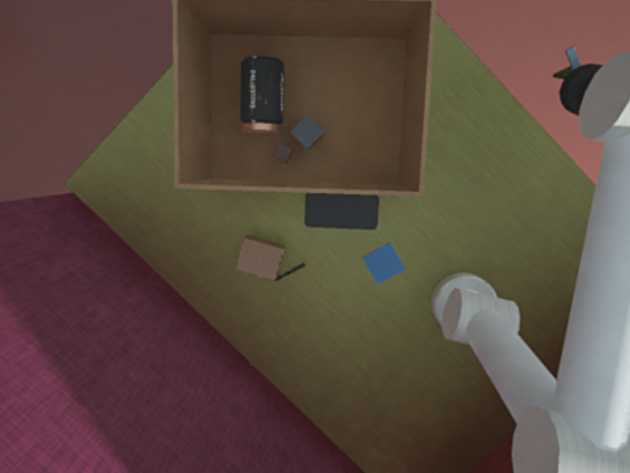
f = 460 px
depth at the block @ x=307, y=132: 90 cm
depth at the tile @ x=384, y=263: 98 cm
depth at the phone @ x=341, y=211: 96 cm
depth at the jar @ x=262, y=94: 85 cm
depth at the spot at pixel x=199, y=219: 98 cm
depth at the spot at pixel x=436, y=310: 96 cm
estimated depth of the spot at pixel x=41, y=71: 178 cm
